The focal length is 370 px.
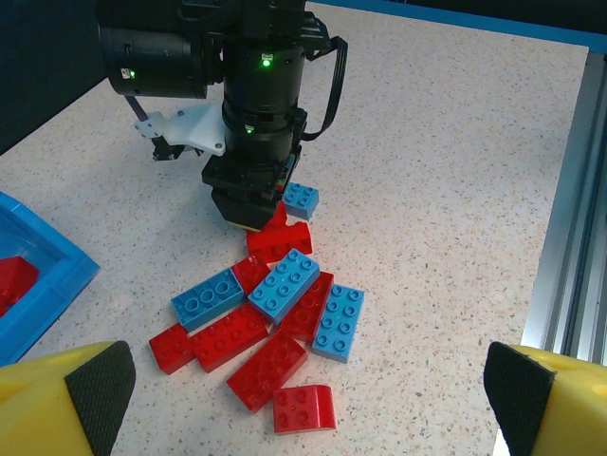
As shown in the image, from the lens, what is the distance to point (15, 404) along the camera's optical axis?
0.06 meters

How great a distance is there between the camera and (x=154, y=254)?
16.18 inches

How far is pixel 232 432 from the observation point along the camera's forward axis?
300 mm

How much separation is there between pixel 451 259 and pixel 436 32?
0.45 m

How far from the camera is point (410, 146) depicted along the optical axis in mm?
472

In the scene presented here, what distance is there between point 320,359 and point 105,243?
0.28 m

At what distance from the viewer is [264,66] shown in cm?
23.5

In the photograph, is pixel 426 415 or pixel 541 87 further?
pixel 541 87

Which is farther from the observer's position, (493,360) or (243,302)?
(243,302)

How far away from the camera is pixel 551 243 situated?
37.8 centimetres

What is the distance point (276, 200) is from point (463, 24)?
1.887 feet

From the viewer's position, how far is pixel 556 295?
0.34 m

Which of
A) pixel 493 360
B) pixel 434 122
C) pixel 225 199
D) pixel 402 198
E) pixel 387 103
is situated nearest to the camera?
pixel 493 360

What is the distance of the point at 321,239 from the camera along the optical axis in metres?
0.40

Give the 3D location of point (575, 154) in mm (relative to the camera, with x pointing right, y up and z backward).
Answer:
(331, 89, -445)

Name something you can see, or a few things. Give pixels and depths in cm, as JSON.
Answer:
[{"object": "brushed metal rail", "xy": [569, 247], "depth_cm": 37.5}]

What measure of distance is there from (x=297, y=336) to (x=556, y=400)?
0.27 meters

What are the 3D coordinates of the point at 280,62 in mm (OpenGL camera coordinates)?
(-15, 105, -235)
